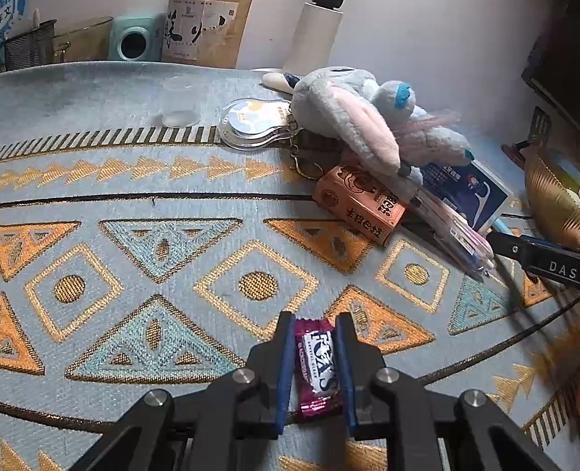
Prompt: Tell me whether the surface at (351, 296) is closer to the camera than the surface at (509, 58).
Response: Yes

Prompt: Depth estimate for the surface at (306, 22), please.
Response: 24.6 cm

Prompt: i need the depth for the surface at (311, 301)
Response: 13.2 cm

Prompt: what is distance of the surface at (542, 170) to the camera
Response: 22.5 cm

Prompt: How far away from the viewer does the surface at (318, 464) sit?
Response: 8.3 cm

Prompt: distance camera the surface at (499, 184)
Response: 16.6 cm

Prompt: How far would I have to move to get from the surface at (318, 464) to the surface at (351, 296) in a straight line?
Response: 8.2 cm

